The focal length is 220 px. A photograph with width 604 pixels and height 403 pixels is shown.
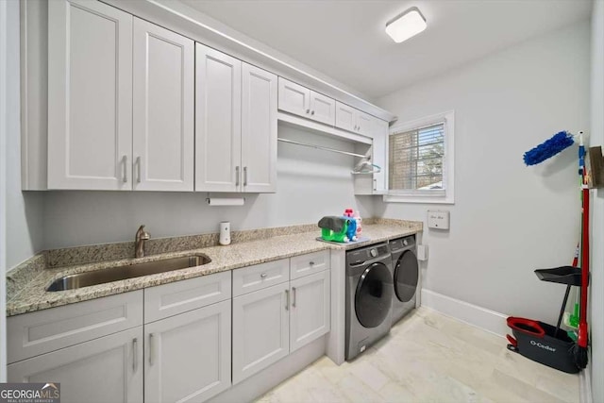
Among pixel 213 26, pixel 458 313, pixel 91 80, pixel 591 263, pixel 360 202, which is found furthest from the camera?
pixel 360 202

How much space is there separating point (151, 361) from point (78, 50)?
161cm

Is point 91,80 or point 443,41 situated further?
point 443,41

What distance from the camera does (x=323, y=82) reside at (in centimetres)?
205

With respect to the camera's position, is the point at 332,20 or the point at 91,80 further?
the point at 332,20

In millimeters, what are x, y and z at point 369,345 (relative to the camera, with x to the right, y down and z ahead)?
(596, 1275, 1912)

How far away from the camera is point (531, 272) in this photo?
6.35 feet

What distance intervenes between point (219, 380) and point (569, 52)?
3514mm

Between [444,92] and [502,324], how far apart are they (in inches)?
96.7

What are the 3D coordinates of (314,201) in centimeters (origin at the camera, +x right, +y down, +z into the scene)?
(15, 0, 255)

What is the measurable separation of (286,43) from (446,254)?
9.15 feet

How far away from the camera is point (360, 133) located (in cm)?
255

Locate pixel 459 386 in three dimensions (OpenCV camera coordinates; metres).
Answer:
(1.10, 1.29, 1.52)

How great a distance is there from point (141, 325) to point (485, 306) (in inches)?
114

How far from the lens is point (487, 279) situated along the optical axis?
7.14 ft

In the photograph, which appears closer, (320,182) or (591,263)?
(591,263)

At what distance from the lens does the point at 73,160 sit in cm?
111

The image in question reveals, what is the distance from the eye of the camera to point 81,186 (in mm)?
1136

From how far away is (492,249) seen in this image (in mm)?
2145

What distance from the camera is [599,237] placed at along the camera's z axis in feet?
3.62

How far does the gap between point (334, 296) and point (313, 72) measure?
2.38 m

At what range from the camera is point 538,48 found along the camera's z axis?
1.90 metres

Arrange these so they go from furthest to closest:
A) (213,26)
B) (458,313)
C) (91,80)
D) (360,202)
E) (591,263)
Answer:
(360,202), (458,313), (213,26), (591,263), (91,80)
